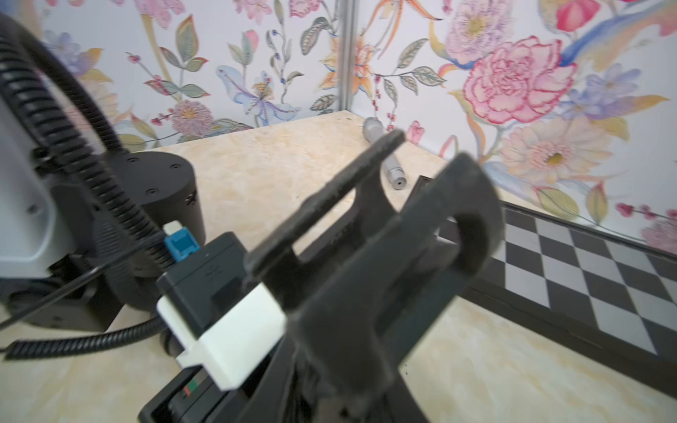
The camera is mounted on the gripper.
**Please tell me whether pixel [105, 126] or pixel [544, 249] is farther from the camera.**
pixel [544, 249]

**What is the distance between the camera and pixel [520, 171]?**
43.2cm

**How far does pixel [530, 274] lie from the point of view of this shot?**
24.9cm

